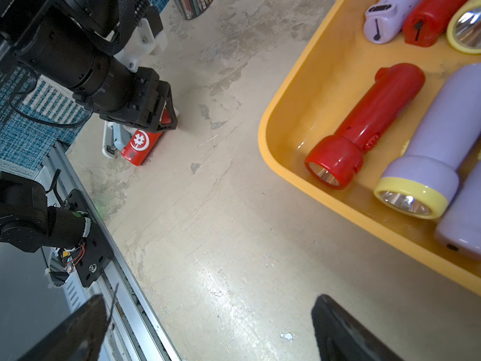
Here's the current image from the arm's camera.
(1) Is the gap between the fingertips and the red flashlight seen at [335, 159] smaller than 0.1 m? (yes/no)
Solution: no
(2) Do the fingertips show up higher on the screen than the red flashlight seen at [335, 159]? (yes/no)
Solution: no
